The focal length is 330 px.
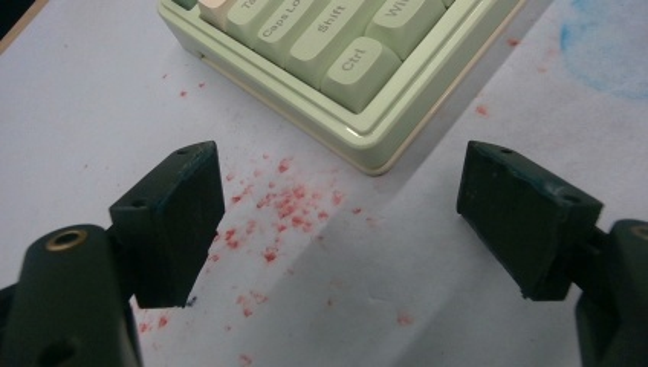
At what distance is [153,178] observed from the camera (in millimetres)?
83

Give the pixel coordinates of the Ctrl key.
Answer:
(352, 61)

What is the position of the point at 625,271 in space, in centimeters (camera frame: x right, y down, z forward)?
(5.5, 1.6, 6.0)

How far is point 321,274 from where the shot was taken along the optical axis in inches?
5.90

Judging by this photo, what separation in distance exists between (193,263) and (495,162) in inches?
3.48

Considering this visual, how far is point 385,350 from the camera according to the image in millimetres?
129

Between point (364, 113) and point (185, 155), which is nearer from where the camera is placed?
point (185, 155)

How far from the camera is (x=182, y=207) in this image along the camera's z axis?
0.08m

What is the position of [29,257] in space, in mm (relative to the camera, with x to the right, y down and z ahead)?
(-56, 14, 63)

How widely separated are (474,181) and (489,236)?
0.02 metres

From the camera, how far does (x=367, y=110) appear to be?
143 mm

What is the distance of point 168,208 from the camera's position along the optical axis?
0.246 ft

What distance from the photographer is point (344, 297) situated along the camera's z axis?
0.14 metres

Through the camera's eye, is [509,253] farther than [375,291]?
No

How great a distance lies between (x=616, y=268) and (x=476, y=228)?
0.147 ft

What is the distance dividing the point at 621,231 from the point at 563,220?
1.0cm

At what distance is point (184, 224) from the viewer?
0.274 ft

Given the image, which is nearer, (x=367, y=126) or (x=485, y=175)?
(x=485, y=175)
